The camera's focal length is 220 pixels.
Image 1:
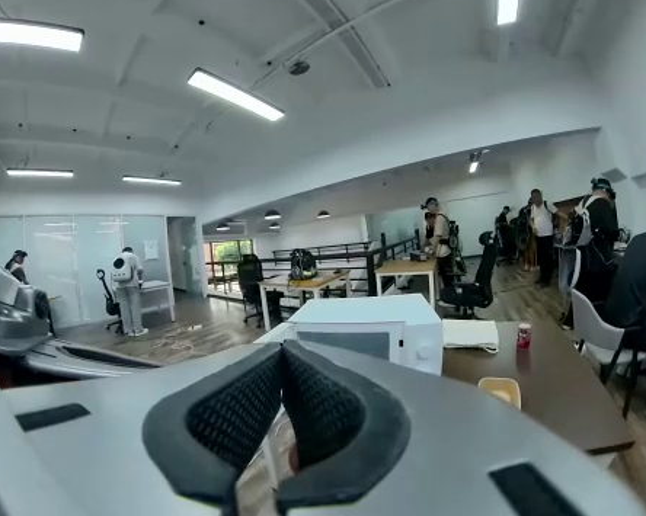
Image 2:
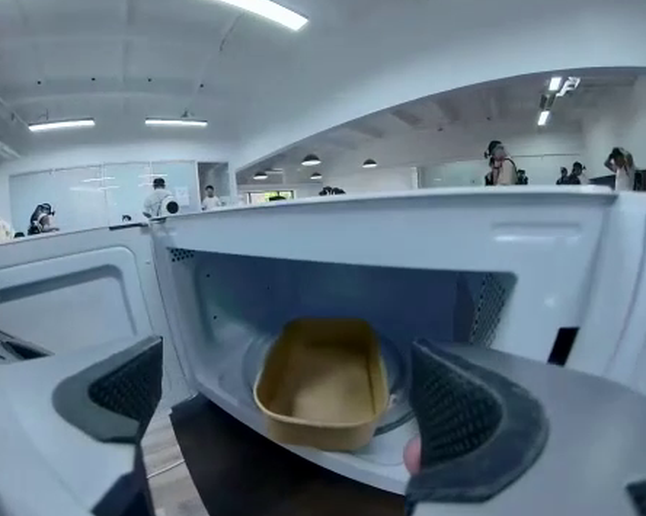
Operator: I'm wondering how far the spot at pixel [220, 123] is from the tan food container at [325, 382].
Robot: 5.86 m
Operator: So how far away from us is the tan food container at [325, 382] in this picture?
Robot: 0.24 m
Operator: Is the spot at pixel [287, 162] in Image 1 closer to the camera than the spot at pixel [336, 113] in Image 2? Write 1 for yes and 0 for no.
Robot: 0
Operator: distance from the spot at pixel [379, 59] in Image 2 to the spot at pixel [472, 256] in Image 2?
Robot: 3.36 m
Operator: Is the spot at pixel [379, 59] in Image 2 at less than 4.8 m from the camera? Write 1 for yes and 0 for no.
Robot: 1
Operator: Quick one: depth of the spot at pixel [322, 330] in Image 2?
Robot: 0.29 m
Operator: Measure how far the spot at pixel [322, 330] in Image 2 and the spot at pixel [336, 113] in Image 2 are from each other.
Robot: 3.36 m
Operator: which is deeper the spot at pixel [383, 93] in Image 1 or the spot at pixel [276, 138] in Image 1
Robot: the spot at pixel [276, 138] in Image 1
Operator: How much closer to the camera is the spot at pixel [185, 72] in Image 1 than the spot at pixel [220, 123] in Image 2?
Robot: 2.45 m
